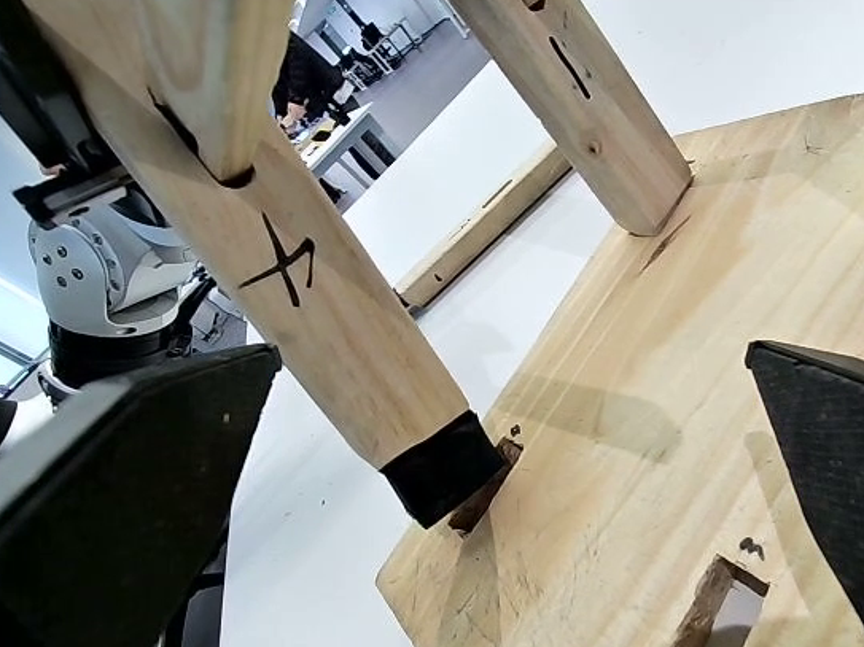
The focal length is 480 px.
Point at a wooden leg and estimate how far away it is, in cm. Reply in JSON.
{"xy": [551, 48], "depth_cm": 18.1}
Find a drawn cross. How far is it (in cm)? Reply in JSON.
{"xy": [306, 250], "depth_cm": 13.5}
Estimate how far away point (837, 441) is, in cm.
7.1
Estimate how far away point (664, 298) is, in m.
0.175
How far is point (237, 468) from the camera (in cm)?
8.3
